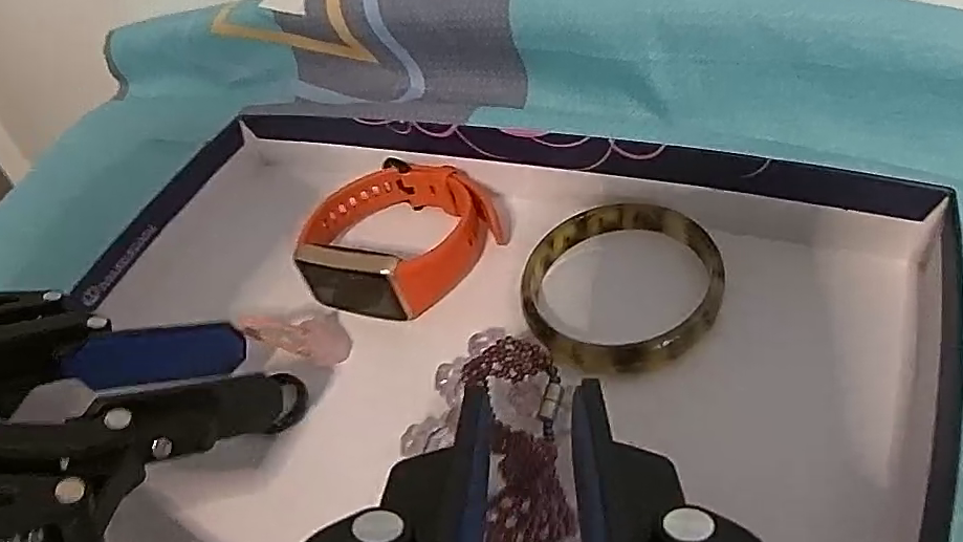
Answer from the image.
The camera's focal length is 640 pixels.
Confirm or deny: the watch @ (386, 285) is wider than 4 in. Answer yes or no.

No

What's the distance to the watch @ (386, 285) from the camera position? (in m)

0.194

